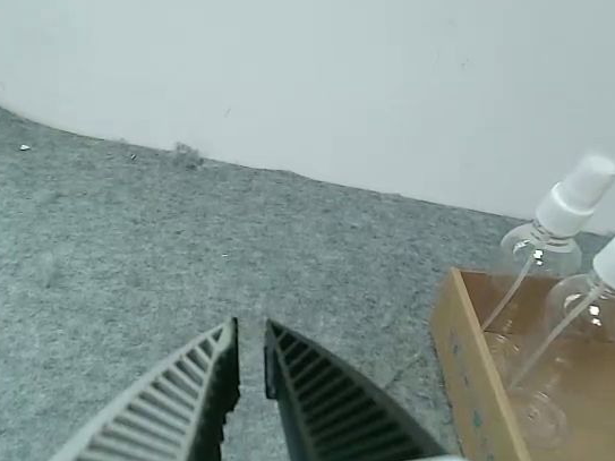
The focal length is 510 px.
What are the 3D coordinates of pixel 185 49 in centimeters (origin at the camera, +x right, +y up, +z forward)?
(-10.9, 16.1, 45.8)

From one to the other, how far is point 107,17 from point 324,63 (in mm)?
197

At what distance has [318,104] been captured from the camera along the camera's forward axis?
46.4cm

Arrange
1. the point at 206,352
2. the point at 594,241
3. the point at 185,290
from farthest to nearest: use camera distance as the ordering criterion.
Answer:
the point at 594,241 → the point at 185,290 → the point at 206,352

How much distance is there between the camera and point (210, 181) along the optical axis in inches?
18.69

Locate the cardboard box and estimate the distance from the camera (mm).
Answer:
(475,394), 259 mm

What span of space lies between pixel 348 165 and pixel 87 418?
1.050 feet

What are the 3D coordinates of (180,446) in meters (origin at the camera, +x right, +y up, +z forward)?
(-0.021, -0.036, 0.083)

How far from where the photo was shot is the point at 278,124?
481mm

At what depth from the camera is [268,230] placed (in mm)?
419

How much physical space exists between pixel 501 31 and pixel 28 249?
1.286 ft

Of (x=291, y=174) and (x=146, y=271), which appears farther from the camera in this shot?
(x=291, y=174)

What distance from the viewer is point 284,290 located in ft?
1.18

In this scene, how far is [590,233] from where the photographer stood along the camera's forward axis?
0.48m

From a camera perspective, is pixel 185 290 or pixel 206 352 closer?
pixel 206 352

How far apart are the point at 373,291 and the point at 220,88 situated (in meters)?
0.24

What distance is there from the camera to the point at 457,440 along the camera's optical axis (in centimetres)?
27.6

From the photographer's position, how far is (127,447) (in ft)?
0.27
